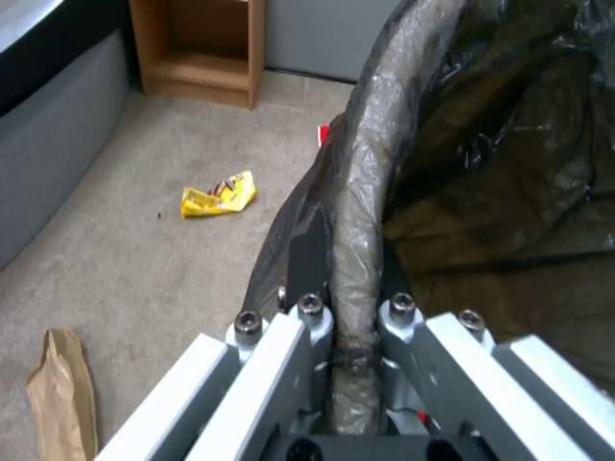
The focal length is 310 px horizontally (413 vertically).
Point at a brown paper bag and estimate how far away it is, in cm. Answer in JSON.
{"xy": [61, 391], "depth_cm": 43.0}
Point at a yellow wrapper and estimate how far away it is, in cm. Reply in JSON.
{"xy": [218, 193], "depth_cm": 78.5}
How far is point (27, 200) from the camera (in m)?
0.624
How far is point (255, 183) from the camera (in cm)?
86.0
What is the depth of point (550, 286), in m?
0.221
